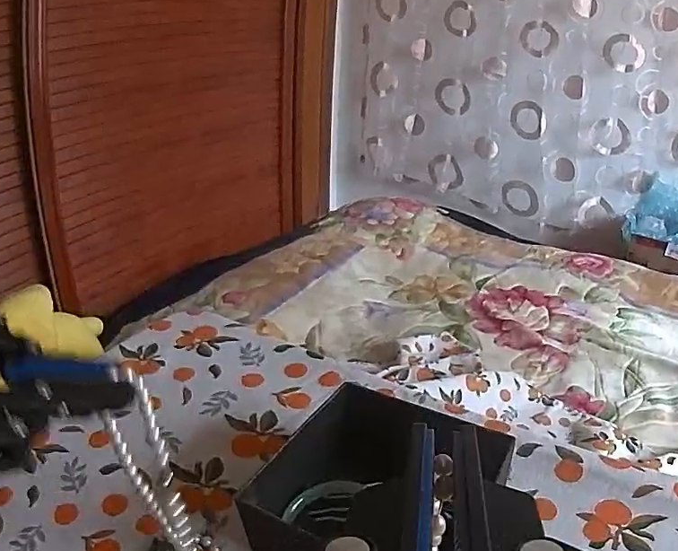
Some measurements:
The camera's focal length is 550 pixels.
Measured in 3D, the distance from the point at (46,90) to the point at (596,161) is 6.0 ft.
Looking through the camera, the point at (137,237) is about 3.7 ft away.
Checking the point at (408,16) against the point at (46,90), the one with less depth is the point at (46,90).
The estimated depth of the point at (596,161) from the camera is 6.2 ft.
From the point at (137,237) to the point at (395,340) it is 1.9 ft.
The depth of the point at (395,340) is 3.4 ft.
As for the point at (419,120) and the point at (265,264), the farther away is the point at (419,120).
